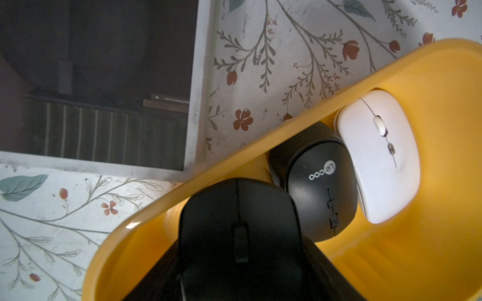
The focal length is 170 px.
fingertips nearer the black mouse at <240, 213> or the storage box at <430, 78> - the black mouse
